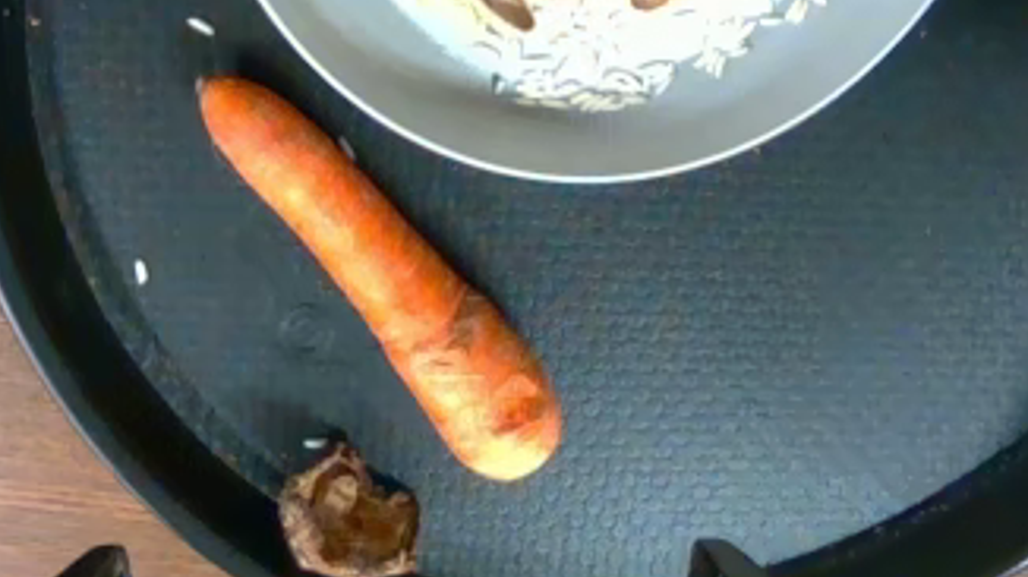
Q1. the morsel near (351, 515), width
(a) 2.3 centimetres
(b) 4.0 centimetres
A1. (b) 4.0 centimetres

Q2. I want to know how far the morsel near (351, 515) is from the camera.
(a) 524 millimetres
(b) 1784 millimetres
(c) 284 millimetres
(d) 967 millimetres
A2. (c) 284 millimetres

